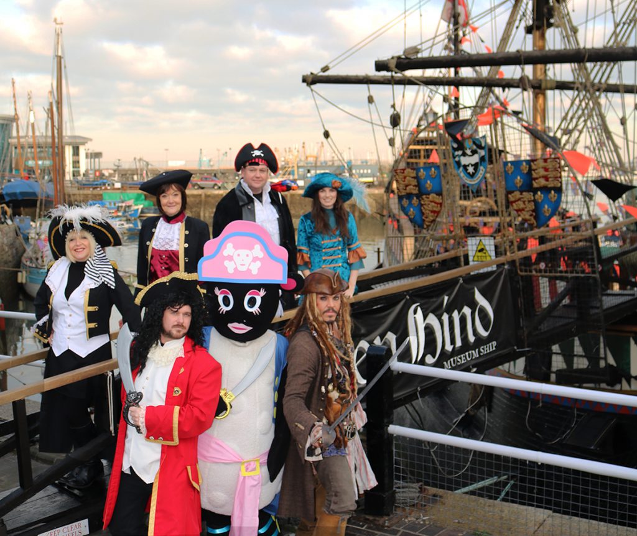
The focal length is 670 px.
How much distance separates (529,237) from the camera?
8305mm

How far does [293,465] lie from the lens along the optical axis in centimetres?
304

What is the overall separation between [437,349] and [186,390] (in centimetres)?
300

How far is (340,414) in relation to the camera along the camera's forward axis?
3141 millimetres

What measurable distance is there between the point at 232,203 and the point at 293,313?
81 cm

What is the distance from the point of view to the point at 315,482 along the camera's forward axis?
3.14 meters

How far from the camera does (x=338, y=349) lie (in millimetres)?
3146

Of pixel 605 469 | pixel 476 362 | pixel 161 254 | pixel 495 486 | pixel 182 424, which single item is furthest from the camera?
pixel 495 486

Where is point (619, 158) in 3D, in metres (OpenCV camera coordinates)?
(6.55, -2.38, 14.63)

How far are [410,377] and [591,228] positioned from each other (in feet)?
11.2

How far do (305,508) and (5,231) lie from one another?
34.8 m

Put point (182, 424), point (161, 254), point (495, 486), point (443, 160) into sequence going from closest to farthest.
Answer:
1. point (182, 424)
2. point (161, 254)
3. point (495, 486)
4. point (443, 160)

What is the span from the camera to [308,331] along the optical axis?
10.0 ft

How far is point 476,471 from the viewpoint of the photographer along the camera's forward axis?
8508 mm

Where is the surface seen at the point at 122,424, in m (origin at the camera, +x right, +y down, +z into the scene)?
(-0.86, 0.69, 2.94)

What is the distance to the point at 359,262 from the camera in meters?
4.97

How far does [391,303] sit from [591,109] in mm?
11091

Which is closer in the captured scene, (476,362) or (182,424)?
(182,424)

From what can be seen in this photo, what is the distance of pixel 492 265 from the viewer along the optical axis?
664 centimetres

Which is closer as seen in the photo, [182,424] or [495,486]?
[182,424]

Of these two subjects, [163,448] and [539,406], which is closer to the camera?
[163,448]

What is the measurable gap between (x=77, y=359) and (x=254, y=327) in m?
1.34

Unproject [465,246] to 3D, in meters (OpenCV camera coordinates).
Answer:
(1.87, -0.27, 8.56)
